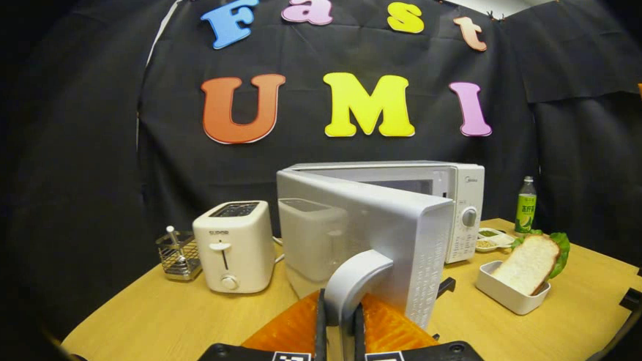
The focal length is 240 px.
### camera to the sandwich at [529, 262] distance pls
approx. 24.6 cm

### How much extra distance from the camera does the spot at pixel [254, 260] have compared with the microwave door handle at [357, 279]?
approx. 26.1 cm

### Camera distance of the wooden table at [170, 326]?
approx. 23.8 cm

